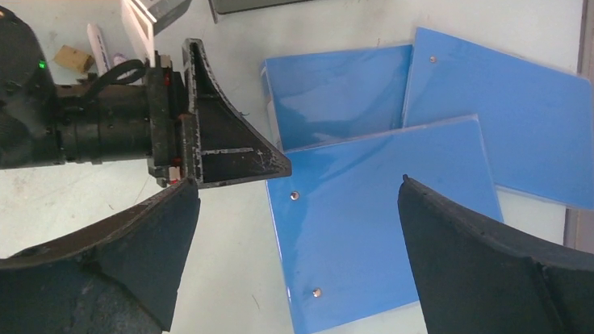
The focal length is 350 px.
Poking the small brown block at (x=71, y=57) so it moves away from the image's vertical centre line: right or left side?
[1] right [2] left
Answer:
[1] right
If the small brown block at (x=71, y=57) should be pushed away from the blue plastic folder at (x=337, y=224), do the fingers go on its right or left side in the camera image?
[1] left [2] right
Answer:
[2] right
